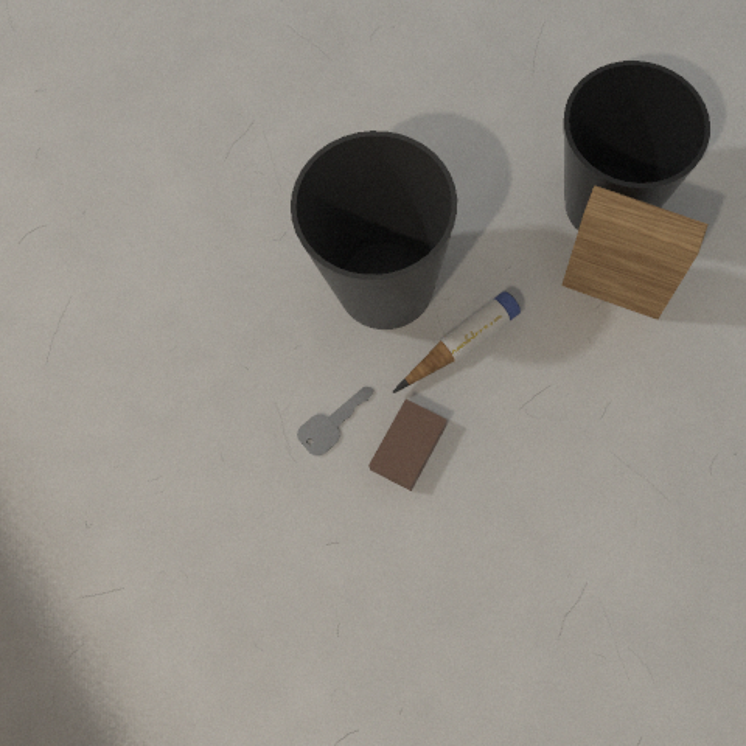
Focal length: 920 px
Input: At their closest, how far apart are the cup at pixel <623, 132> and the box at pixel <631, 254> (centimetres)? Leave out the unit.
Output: 0.8
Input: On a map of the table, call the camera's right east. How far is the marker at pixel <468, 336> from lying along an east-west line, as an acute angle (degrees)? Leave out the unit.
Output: 38
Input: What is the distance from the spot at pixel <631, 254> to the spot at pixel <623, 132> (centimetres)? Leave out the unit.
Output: 10.7
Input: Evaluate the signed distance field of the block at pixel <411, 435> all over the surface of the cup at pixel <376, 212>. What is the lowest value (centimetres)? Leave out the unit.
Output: 4.8
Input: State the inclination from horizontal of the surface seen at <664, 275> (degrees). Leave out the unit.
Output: 90
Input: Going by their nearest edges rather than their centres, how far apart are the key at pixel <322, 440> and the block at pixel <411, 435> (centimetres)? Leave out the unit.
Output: 2.1
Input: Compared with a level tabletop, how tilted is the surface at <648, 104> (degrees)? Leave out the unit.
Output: 82
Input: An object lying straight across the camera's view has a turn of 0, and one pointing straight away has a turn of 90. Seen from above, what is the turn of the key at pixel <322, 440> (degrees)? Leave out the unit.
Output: 41
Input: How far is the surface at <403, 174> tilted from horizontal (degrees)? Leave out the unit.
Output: 83
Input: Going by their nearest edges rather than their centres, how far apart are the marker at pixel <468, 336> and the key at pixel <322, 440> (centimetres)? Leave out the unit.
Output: 1.4
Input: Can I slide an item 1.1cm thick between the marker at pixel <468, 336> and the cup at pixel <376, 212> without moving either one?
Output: Yes.
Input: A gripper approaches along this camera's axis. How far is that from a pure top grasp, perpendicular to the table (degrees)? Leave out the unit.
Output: 18
